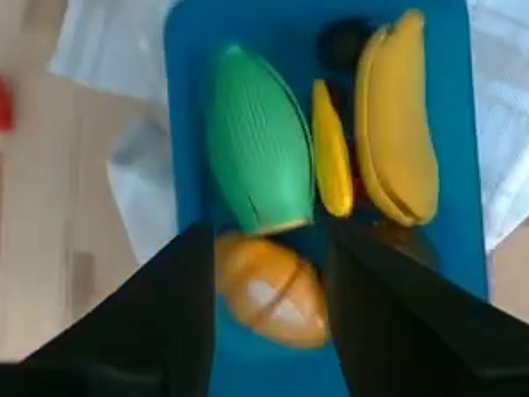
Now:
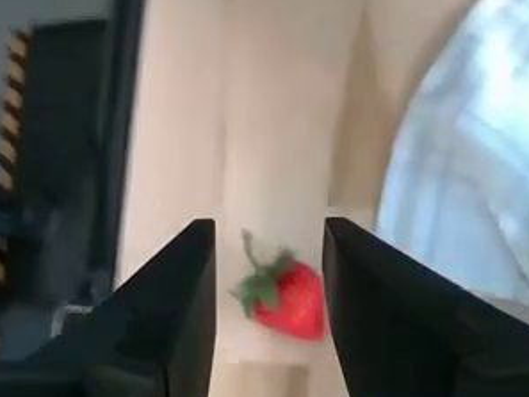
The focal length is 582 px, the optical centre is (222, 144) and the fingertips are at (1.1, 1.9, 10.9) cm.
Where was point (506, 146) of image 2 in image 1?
out of view
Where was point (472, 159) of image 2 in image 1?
out of view
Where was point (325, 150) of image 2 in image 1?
out of view
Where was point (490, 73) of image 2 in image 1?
out of view
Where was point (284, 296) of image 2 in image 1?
out of view
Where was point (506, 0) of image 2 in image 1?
out of view
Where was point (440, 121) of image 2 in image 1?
out of view
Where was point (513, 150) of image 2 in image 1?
out of view
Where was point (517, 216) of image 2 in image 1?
[149, 38]
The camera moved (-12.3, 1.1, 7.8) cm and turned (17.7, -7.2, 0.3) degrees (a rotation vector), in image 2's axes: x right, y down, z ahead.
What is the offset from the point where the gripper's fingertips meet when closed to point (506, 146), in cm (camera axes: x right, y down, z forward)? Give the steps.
Match in image 1: out of view, so can't triangulate
Depth by eye ≈ 25.6 cm
Right of the camera = (x − centre x) × depth / focal length = (506 − 222) × 25.6 / 582 = 12.5 cm
Down from the camera = (y − centre y) × depth / focal length = (146 − 144) × 25.6 / 582 = 0.1 cm
Offset = (right, down, depth) − fingertips = (12.5, 0.1, 25.6) − (1.1, 1.9, 10.9) = (11.4, -1.8, 14.7) cm
Is that point where the fingertips would close? no
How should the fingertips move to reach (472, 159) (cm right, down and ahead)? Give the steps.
Match in image 1: out of view, so can't triangulate
Depth by eye ≈ 25.6 cm
Right of the camera = (x − centre x) × depth / focal length = (472 − 222) × 25.6 / 582 = 11.0 cm
Down from the camera = (y − centre y) × depth / focal length = (159 − 144) × 25.6 / 582 = 0.7 cm
Offset = (right, down, depth) − fingertips = (11.0, 0.7, 25.6) − (1.1, 1.9, 10.9) = (9.9, -1.2, 14.7) cm
Is that point where the fingertips would close? no
